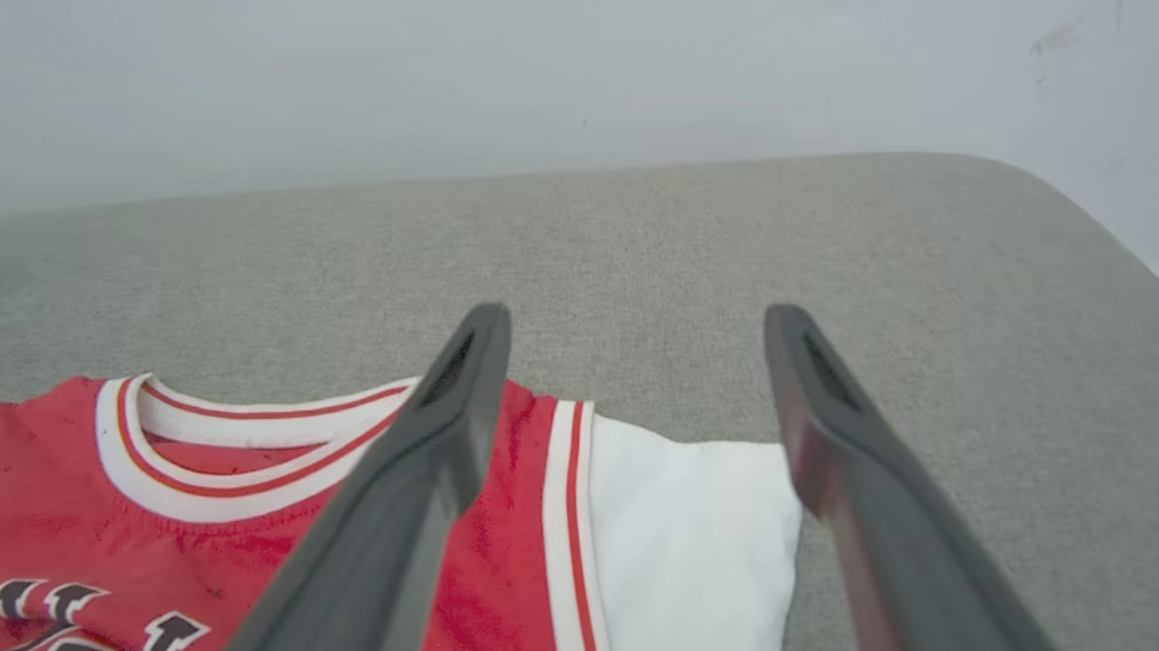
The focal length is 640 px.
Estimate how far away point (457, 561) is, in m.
0.22
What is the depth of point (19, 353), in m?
0.33
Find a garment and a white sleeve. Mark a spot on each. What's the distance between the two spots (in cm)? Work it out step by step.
Garment: pixel (42, 550), depth ≈ 22.4 cm
White sleeve: pixel (696, 507), depth ≈ 23.8 cm
Gap across the image ≈ 23.9 cm
Depth gap = 23.8 - 22.4 = 1.4 cm
Distance = √(gap across the image² + depth gap²) = √(23.9² + 1.4²) = 23.9 cm
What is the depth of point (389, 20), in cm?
54.7
